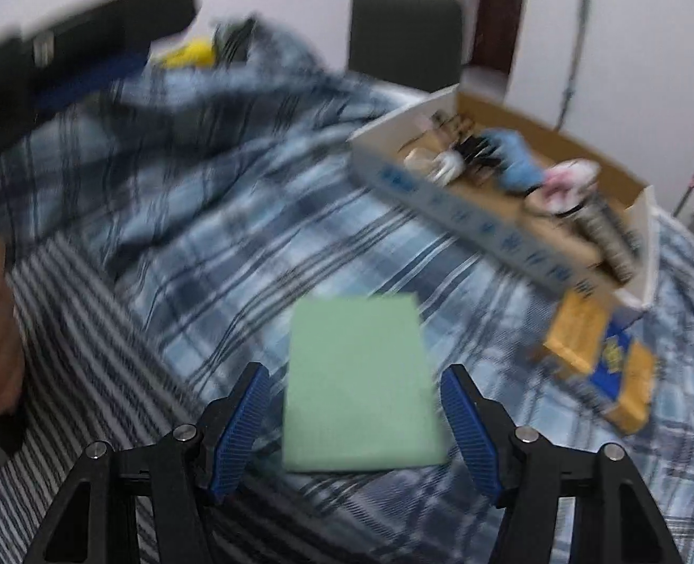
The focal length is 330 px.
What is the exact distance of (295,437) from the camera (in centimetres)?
12.9

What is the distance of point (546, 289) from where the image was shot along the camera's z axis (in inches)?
7.38

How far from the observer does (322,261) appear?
0.205 m

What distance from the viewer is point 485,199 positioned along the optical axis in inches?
9.65

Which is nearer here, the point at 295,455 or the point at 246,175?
the point at 295,455

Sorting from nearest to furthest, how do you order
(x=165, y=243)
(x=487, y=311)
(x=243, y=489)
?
(x=243, y=489) < (x=487, y=311) < (x=165, y=243)

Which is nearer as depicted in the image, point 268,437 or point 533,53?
point 268,437

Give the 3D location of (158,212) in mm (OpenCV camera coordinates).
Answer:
(-138, -51, 206)

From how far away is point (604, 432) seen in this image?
0.417 feet

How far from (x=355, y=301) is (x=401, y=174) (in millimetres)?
99

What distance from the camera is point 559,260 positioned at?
6.56 inches

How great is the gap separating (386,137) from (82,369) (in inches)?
10.86

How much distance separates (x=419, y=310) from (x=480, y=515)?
11.7 centimetres

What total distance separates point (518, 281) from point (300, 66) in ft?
0.922

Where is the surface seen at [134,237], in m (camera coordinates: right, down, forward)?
(-0.150, -0.032, 0.193)

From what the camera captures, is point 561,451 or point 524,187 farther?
point 524,187

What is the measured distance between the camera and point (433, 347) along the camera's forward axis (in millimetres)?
166

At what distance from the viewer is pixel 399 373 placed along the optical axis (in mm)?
152

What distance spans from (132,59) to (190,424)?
0.160 meters

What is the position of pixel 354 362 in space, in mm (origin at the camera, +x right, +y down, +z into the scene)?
(4, 40, 157)

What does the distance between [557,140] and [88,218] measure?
45.2 centimetres

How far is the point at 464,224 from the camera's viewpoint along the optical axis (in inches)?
8.09

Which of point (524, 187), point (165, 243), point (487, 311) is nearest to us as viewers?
point (487, 311)
